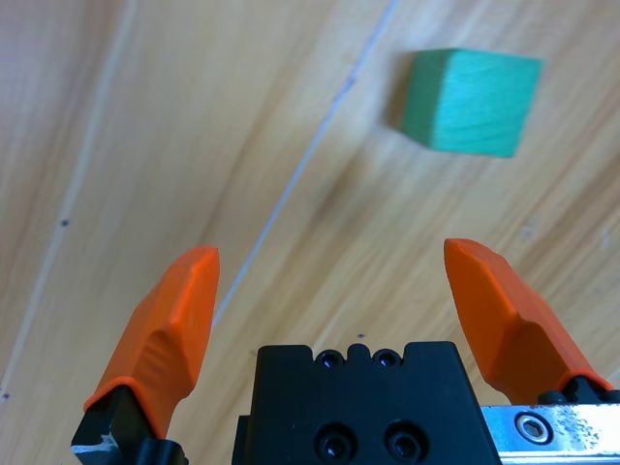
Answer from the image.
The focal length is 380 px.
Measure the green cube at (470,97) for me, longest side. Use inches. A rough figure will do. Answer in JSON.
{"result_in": 2}
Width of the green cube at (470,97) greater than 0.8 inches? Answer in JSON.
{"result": true}
